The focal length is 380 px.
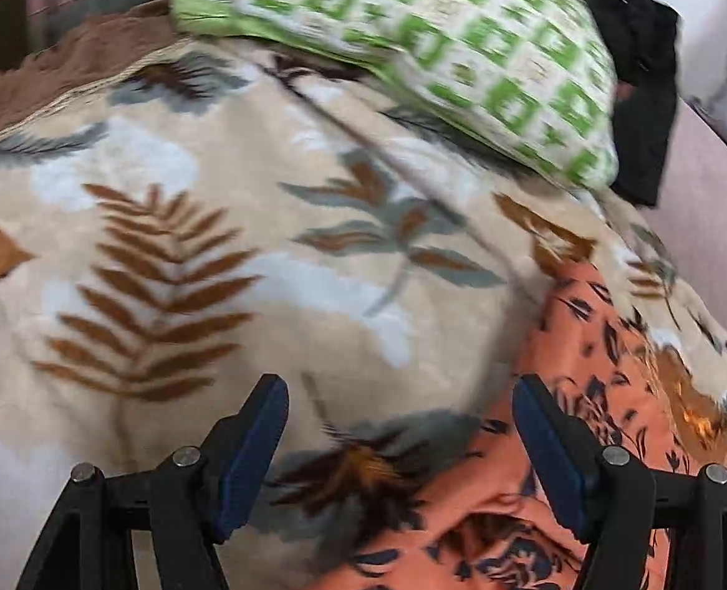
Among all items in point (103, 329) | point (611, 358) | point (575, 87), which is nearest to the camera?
point (103, 329)

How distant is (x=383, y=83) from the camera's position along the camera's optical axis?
1.125 ft

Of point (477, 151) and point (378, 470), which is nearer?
point (378, 470)

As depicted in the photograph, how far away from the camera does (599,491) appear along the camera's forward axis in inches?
2.31

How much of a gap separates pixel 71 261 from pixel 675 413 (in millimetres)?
475

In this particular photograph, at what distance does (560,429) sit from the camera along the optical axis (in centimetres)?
7.8

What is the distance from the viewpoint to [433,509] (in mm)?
147

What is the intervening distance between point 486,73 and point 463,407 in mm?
266

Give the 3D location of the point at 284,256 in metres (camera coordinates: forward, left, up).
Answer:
(0.228, 0.048, 0.023)

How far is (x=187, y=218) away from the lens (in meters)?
0.22

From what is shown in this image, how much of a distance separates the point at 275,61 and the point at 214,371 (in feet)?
1.00

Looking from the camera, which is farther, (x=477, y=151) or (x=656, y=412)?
(x=477, y=151)

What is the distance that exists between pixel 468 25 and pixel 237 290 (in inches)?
10.96

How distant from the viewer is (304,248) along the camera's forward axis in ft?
0.77

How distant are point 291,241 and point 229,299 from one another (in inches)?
2.26

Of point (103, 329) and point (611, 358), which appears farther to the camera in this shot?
point (611, 358)

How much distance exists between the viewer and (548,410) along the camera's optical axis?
8.6cm

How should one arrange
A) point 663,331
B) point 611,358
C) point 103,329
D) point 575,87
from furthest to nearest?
1. point 663,331
2. point 575,87
3. point 611,358
4. point 103,329

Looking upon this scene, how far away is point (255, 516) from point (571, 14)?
0.48m

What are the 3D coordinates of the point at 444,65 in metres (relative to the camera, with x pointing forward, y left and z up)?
(0.280, -0.066, 0.198)

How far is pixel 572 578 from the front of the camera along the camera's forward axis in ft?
0.46

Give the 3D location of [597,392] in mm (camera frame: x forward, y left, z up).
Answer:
(217, -156, -68)

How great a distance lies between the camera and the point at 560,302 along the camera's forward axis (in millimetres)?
225
